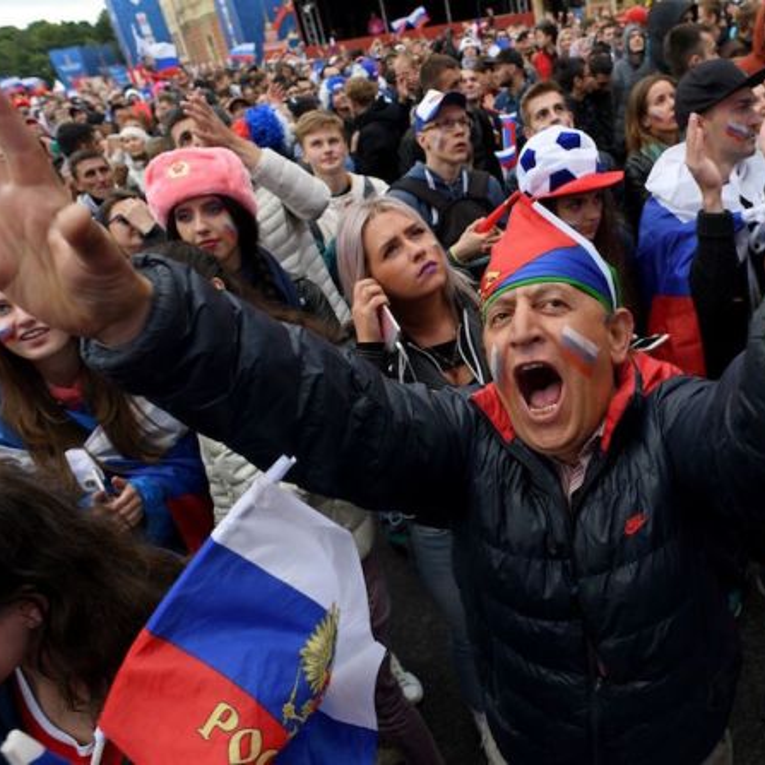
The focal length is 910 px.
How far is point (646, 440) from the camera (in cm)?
126.8
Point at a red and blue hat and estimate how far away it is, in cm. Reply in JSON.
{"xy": [545, 257], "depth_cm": 131.8}
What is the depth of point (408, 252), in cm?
187.9
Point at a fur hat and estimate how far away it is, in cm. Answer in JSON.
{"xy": [195, 180], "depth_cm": 210.3}
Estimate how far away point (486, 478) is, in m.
1.315
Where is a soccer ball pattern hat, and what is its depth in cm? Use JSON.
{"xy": [562, 165], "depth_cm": 213.3}
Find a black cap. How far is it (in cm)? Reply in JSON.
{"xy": [712, 86], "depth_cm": 222.7}
